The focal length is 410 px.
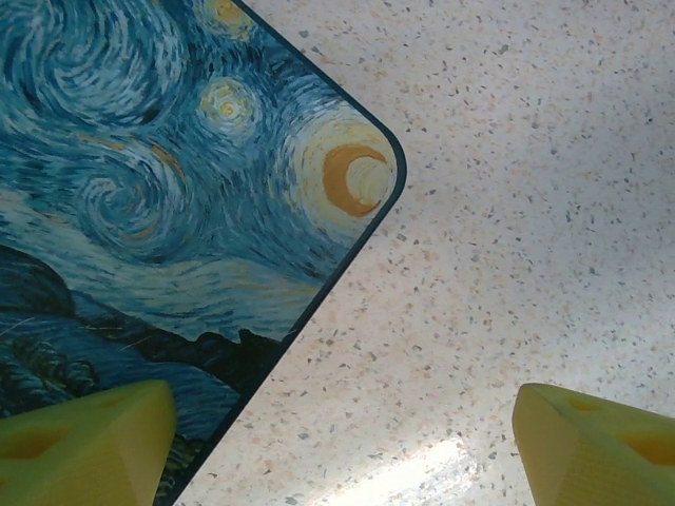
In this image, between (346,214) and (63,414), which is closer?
(63,414)

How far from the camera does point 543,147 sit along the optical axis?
0.219 metres

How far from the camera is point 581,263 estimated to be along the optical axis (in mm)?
219

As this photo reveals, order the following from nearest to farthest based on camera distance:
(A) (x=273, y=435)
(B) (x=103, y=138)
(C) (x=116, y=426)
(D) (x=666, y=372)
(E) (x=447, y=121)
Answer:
(C) (x=116, y=426) < (B) (x=103, y=138) < (A) (x=273, y=435) < (E) (x=447, y=121) < (D) (x=666, y=372)

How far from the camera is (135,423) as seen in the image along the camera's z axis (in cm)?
7.8

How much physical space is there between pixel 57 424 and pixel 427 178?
6.79 inches

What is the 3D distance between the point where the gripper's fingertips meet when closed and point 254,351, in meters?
0.025

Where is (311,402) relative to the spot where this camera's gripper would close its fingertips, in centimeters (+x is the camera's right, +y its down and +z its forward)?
(-1.2, 3.0, 8.3)

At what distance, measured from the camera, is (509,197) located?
21.1 cm

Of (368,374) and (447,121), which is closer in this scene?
(368,374)

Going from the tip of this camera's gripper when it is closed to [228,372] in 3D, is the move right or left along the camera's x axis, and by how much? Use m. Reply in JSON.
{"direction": "left", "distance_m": 0.027}

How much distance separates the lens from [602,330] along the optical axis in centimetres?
21.8

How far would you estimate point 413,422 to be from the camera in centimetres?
18.7

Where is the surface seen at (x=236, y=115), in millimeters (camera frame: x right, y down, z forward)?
(-25, -35, 104)

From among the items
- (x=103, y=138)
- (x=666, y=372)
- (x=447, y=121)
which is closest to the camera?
(x=103, y=138)

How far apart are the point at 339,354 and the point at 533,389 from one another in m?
0.106

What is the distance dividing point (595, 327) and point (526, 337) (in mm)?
44

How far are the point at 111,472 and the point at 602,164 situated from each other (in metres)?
0.261

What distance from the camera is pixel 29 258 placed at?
0.292ft

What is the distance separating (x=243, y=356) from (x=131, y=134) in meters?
0.059

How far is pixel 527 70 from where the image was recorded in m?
0.222

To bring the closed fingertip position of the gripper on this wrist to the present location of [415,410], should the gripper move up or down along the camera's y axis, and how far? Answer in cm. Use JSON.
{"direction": "down", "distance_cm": 3.8}

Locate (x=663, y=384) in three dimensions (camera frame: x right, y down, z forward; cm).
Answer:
(18.1, 7.3, 22.5)

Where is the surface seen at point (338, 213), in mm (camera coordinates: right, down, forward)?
(0, -10, 108)

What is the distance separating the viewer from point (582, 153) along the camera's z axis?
0.741 ft
